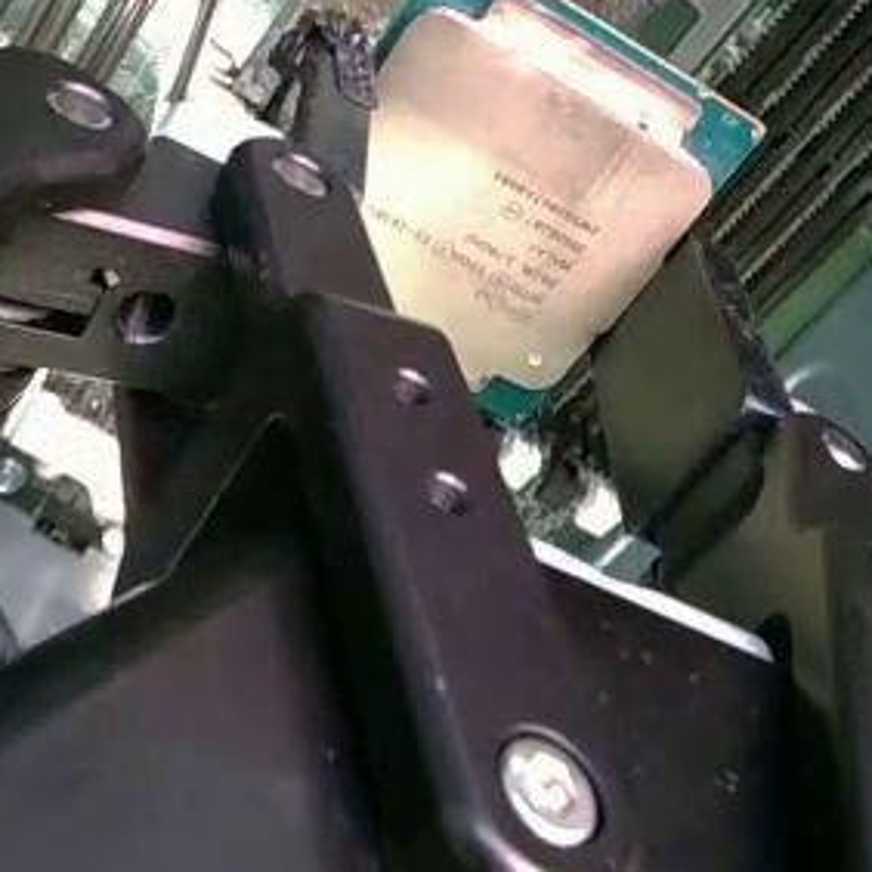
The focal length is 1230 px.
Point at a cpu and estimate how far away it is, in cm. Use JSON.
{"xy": [527, 214], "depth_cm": 15.3}
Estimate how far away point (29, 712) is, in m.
0.061
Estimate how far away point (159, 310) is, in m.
0.111
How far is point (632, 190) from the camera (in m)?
0.151
